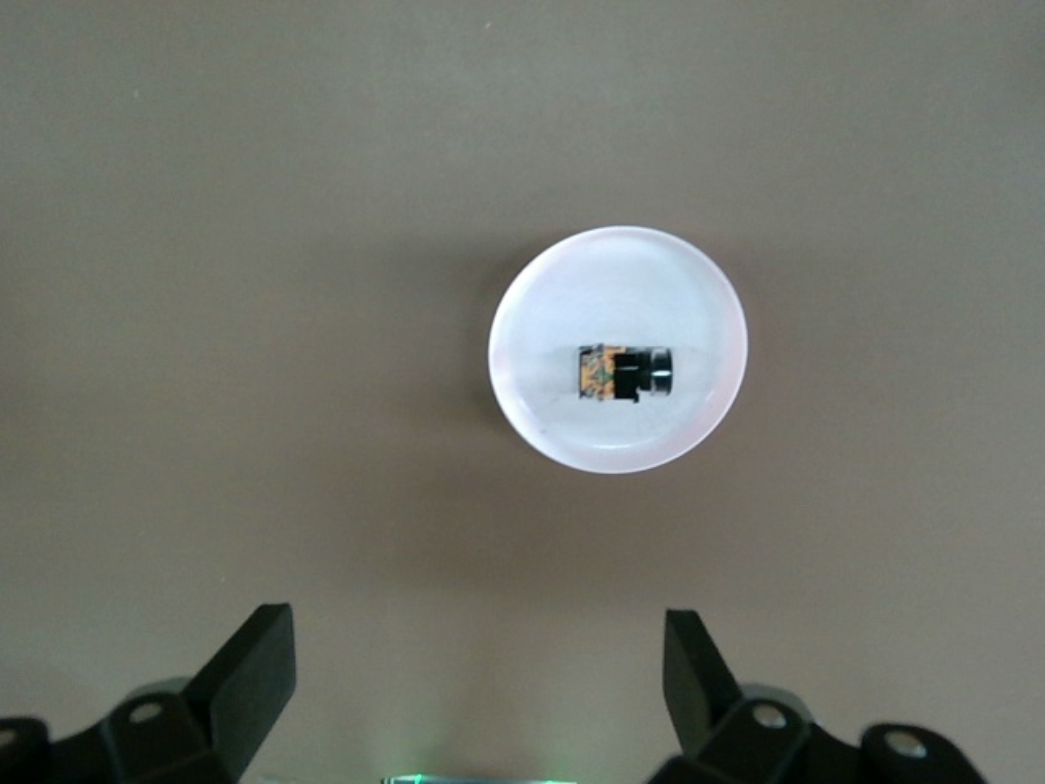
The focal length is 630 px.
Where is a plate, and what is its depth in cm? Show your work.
Position in the image: (614, 285)
Endpoints: (489, 349), (747, 349)
Span in pixels = 747 - 489 = 258 px
True span ≈ 18.6 cm
Depth = focal length * true span / span in pixels = 630 * 18.6 / 258 = 45.4 cm
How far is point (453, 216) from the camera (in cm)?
44.5
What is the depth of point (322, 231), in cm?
45.0
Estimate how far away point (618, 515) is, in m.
0.520
